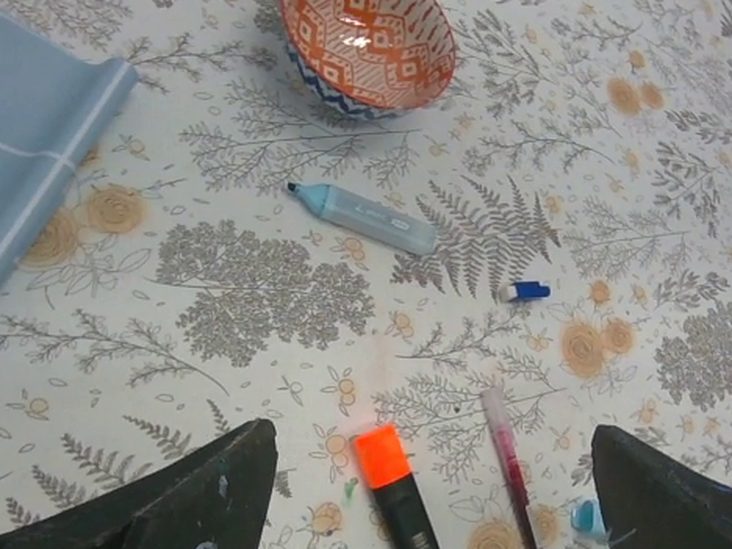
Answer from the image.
Q: From the viewpoint of someone facing the lens, which side is the thin magenta pen at pixel <493, 405> on when compared to the light blue pen at pixel <333, 204>, left or right?
A: left
Q: If the items were numbered upward starting from the bottom of the picture, which of the thin magenta pen at pixel <493, 405> or the light blue pen at pixel <333, 204> gets the larger number?
A: the light blue pen
Q: Suppose the lens faces south horizontally: is the thin magenta pen at pixel <493, 405> more to the east or west of the image centre?
A: west
Q: If I nudge the light blue pen at pixel <333, 204> horizontally to increase its separation from the gripper, does it move right or left?
A: left
